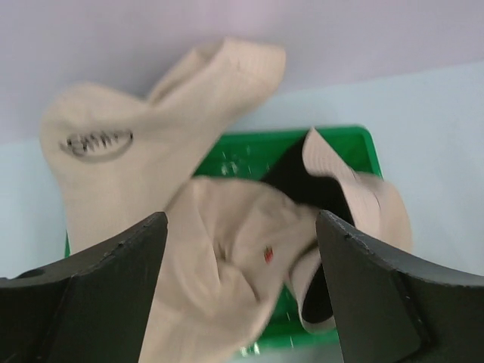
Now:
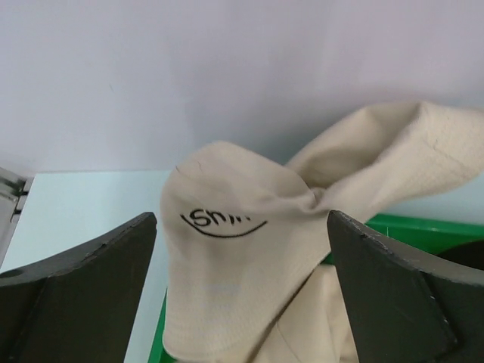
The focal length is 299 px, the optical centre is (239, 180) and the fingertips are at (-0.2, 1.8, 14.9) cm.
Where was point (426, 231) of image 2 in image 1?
[267, 141]
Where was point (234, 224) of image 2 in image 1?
[105, 145]
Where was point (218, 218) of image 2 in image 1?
[92, 141]
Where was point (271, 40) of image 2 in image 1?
out of view
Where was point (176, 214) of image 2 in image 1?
[55, 143]
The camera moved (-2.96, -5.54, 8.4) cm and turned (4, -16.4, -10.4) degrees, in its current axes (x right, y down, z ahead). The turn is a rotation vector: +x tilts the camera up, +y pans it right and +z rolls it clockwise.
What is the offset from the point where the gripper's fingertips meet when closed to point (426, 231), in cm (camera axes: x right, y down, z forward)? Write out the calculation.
Same point in image 1: (267, 141)
Lens distortion: too large to triangulate
Depth ~ 26.1 cm
Right of the camera ~ 16.7 cm
Down from the camera ~ 4.6 cm
Offset = (right, down, depth) - fingertips = (16.7, 4.6, 26.1) - (-0.2, 1.8, 14.9) = (16.9, 2.8, 11.2) cm
If I closed now, would that point be between the fingertips? no
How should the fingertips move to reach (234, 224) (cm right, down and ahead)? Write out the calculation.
Same point in image 1: (105, 145)
Lens distortion: small
With the camera's turn undone = (105, 145) rotated by (-4, 16.4, 10.4) degrees = (204, 154)
Parallax in y = 154 - 224 = -70 px
Pixels from centre = 154 - 180 = -26 px
Depth = (focal length * move down - pixels from centre * move ahead) / parallax = (299 * (-5.54) - (-26) * 8.4) / (-70) = (-1656.46 - (-218.4)) / (-70) = -1438.06 / (-70) = 20.5 cm
Right of the camera = (x - centre x) * depth / focal length = (234 - 239) * 20.5 / 299 = -0.3 cm
Down from the camera = (y - centre y) * depth / focal length = (224 - 180) * 20.5 / 299 = 3.0 cm
Offset = (right, down, depth) - fingertips = (-0.3, 3.0, 20.5) - (-0.2, 1.8, 14.9) = (-0.1, 1.2, 5.6) cm
If I closed now, would that point be between the fingertips? no
